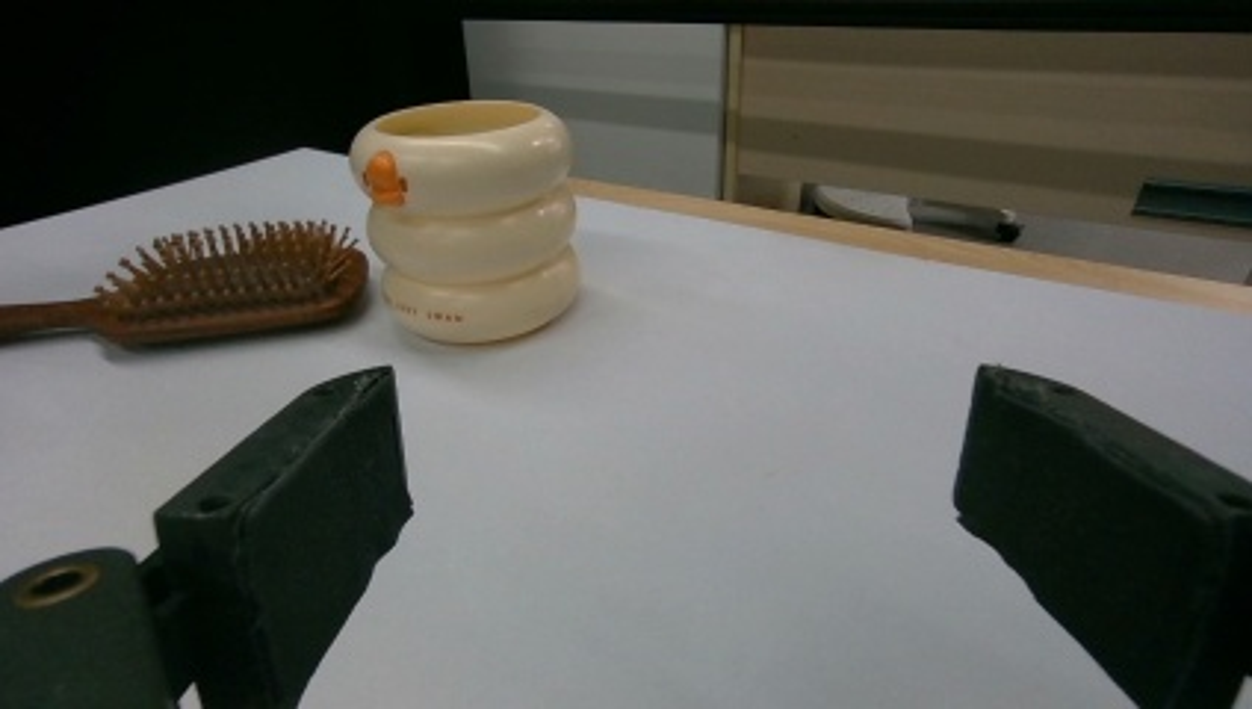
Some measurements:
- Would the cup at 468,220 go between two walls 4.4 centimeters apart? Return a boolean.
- false
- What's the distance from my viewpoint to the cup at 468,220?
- Roughly 0.28 meters.
